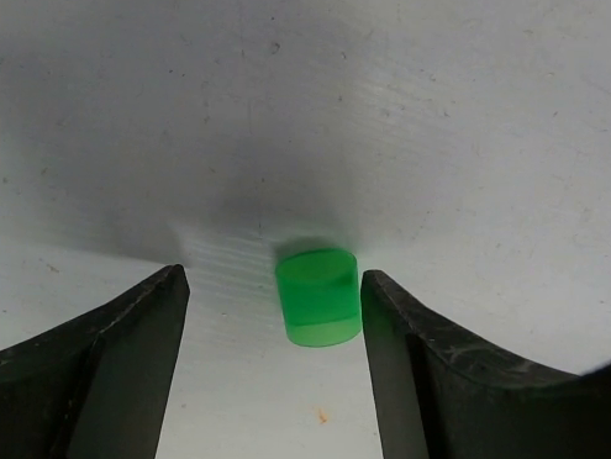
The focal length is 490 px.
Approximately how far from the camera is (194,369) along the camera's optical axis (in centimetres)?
19.5

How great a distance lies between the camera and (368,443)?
0.817 ft

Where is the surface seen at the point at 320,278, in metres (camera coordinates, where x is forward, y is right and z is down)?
(0.152, 0.005, 0.015)

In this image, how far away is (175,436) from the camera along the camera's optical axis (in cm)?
22.7

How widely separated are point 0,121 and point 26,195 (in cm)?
2.3

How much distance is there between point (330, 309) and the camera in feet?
0.51

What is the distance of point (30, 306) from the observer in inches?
6.42

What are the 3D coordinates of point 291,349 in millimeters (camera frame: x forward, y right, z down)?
(193, -5, 48)

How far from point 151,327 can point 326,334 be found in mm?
68

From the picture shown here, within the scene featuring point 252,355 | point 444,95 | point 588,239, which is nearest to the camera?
point 444,95

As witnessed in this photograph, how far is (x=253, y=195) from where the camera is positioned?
0.14 m

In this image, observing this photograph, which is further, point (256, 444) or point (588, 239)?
point (256, 444)

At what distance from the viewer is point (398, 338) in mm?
92

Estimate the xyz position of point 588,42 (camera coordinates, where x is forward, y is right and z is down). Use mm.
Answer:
(123, 72, -47)

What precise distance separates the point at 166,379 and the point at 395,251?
8.3cm

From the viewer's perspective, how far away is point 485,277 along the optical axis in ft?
0.58

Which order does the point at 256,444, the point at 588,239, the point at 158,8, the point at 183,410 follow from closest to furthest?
the point at 158,8 < the point at 588,239 < the point at 183,410 < the point at 256,444

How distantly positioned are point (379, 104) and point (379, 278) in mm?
46

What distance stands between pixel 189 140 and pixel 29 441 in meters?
0.09

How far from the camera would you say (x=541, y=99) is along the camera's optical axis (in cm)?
13.2

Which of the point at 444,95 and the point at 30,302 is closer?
the point at 444,95

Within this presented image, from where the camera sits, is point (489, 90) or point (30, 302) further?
point (30, 302)

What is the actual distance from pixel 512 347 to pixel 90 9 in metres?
0.20
